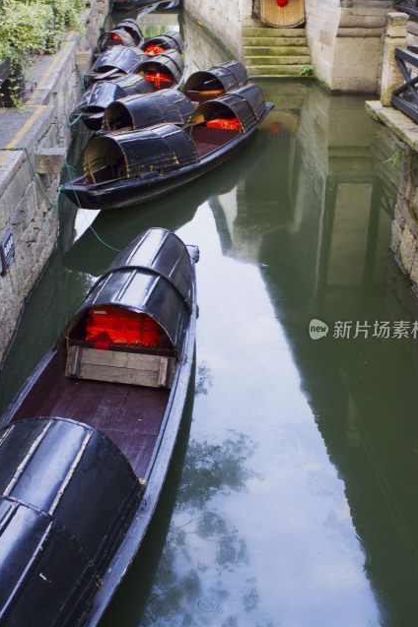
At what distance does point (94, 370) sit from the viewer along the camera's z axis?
615cm

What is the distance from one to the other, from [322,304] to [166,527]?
4.13 metres

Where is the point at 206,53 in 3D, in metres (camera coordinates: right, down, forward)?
(-0.09, -8.79, 23.39)

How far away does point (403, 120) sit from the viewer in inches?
299

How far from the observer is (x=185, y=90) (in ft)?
51.6

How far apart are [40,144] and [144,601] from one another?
6.14 meters

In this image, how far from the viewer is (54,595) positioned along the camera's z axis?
11.6 ft

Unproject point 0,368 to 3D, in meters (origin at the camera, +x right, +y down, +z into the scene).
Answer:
(-2.04, 0.54, 6.70)

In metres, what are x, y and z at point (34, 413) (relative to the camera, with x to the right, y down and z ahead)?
(-1.44, 0.83, 5.63)

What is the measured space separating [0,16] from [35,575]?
8.11 meters

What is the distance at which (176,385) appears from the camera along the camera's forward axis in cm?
562

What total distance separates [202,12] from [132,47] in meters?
11.4

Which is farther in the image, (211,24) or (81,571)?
(211,24)

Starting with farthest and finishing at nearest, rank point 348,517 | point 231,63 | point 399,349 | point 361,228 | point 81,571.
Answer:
point 231,63
point 361,228
point 399,349
point 348,517
point 81,571

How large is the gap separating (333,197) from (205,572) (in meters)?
8.13

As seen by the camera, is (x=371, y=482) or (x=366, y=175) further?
(x=366, y=175)

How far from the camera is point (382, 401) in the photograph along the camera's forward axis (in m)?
6.84

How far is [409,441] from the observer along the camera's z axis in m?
6.32

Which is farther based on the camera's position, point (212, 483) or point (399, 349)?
point (399, 349)

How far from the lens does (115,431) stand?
569cm

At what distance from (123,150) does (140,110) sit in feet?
6.41

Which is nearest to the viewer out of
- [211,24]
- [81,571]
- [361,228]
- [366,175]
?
[81,571]

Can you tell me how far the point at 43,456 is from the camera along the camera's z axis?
13.1 feet
